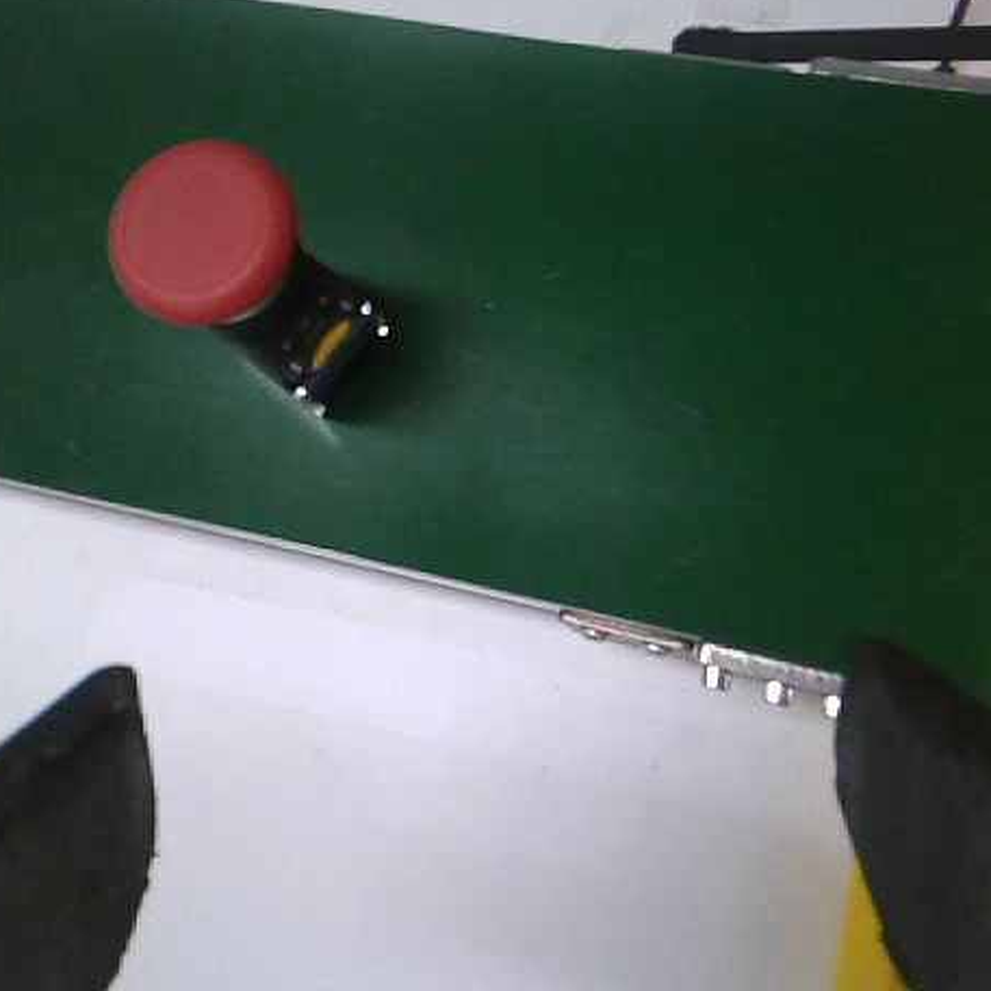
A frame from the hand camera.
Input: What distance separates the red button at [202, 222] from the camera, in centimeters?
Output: Its depth is about 21.8 cm.
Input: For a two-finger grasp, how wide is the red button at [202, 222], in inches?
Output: Looks like 1.5 in.
